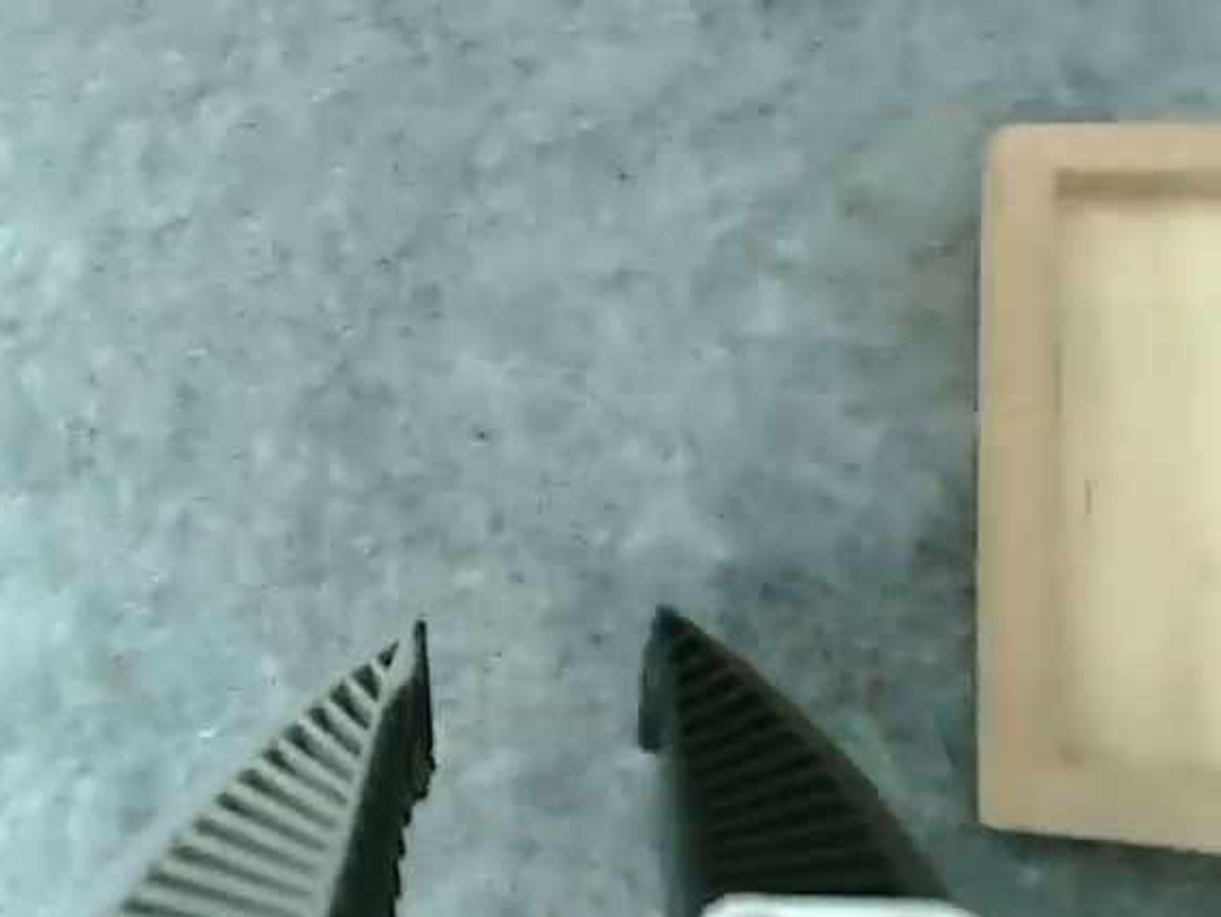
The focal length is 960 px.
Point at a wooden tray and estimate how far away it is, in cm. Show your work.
Pixel: (1099, 451)
Edges: (1099, 125), (1099, 836)
Size in the image = 836 - 125 = 711 px
Actual size ≈ 12.0 cm
Distance from the camera = focal length * actual size / size in the image = 960 * 12.0 / 711 = 16.2 cm
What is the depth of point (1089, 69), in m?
0.179
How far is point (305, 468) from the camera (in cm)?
18.5
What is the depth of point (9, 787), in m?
0.180
